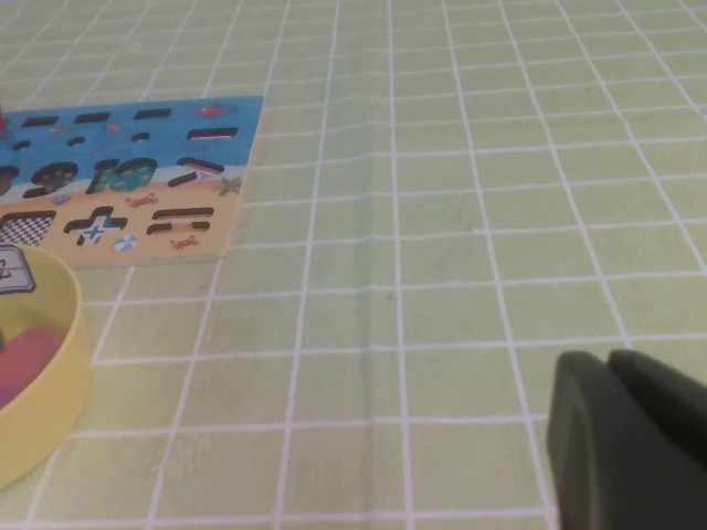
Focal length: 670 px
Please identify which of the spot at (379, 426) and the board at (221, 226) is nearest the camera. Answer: The spot at (379, 426) is in front.
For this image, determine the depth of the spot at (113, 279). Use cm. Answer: Roughly 35.8 centimetres from the viewpoint.
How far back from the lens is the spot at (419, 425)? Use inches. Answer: The spot at (419, 425) sits about 10.5 inches away.
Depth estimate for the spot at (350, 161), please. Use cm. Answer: The camera is 41.5 centimetres from the spot at (350, 161).
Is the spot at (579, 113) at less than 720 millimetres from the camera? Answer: yes
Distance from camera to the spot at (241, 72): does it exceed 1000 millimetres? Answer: no
